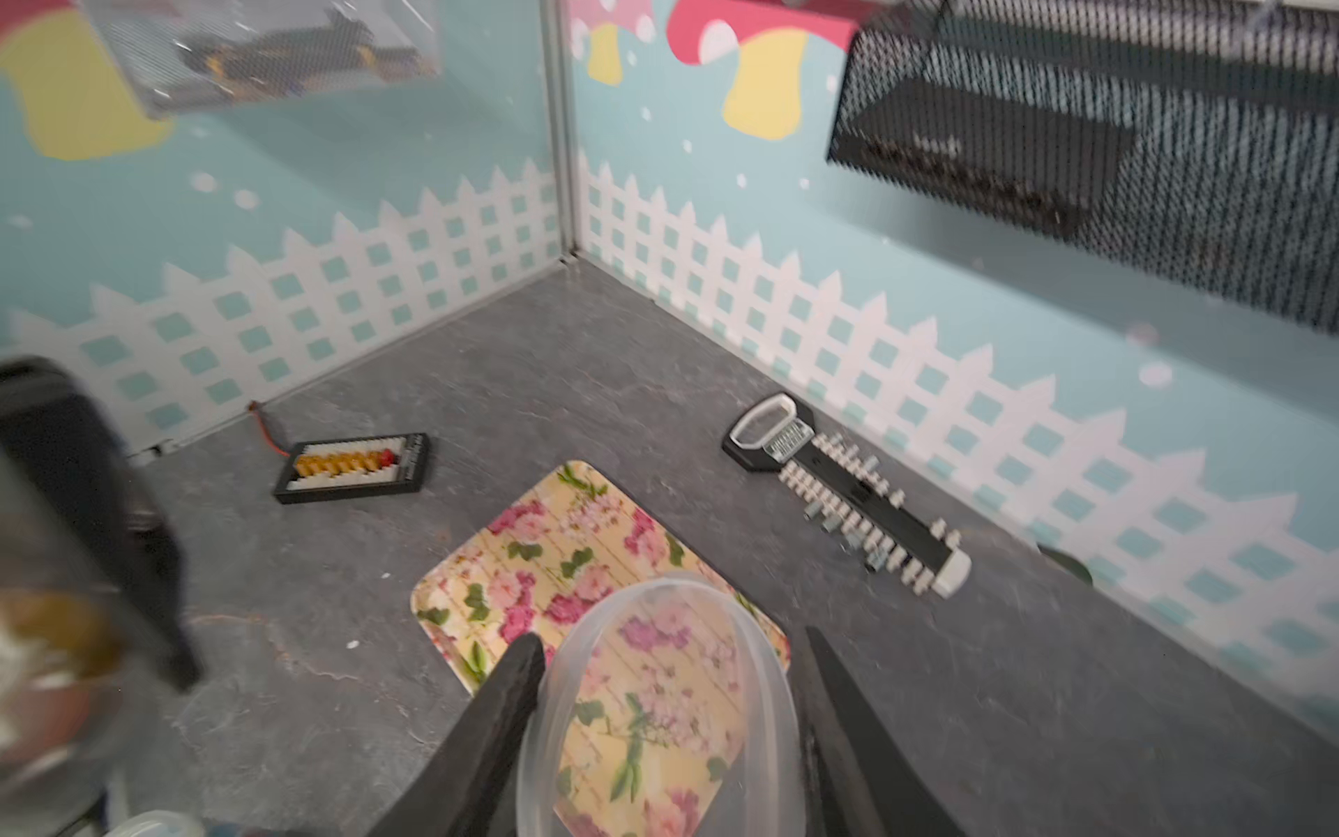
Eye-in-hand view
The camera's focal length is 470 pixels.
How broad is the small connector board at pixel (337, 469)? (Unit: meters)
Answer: 0.067 m, roughly.
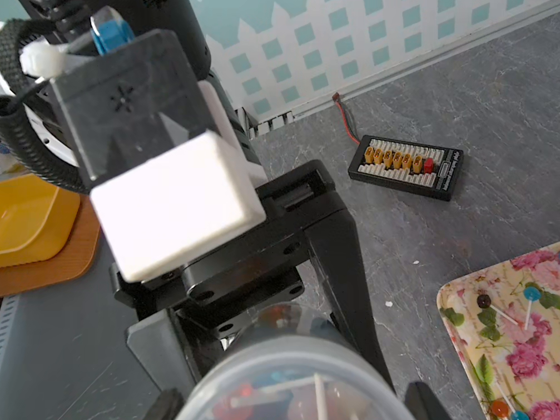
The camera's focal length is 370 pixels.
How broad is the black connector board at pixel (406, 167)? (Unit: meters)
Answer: 0.073 m, roughly.
